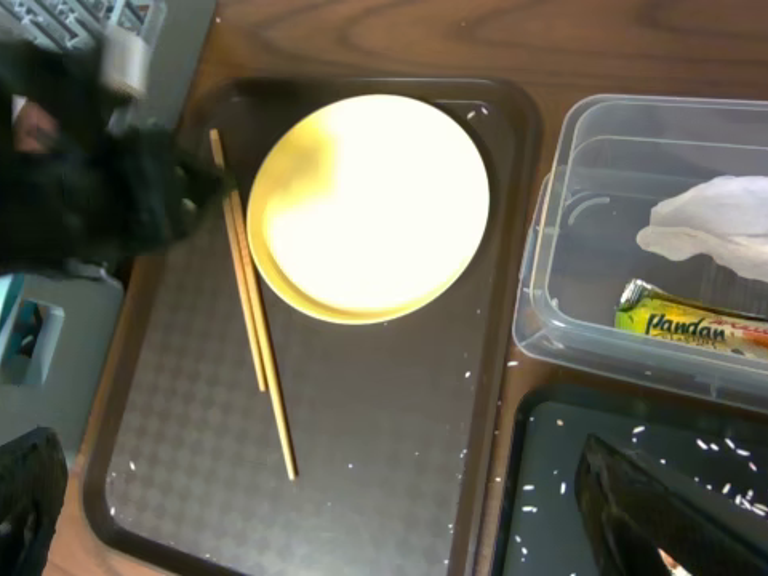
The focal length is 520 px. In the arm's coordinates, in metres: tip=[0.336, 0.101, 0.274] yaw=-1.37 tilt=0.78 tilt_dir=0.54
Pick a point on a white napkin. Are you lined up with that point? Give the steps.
White napkin: pixel (751, 221)
Going straight down, the gripper lands at: (443, 453)
Offset right in the image ≈ 0.186 m
Offset up in the image ≈ 0.130 m
Image right, in the arm's axes = (cos(yaw), sin(yaw)) = (cos(-1.37), sin(-1.37)) = (0.199, -0.980)
Image up, in the arm's axes = (-sin(yaw), cos(yaw)) = (0.980, 0.199)
Move = offset right * image right + offset up * image up = 0.186 * (0.199, -0.980) + 0.130 * (0.980, 0.199) = (0.164, -0.156) m
New position = tip + move = (0.336, 0.101) + (0.164, -0.156) = (0.500, -0.055) m
Length of the move = sqrt(0.164^2 + (-0.156)^2) = 0.226 m
Lined up (within 0.02 m)? 0.226 >= 0.02, so no
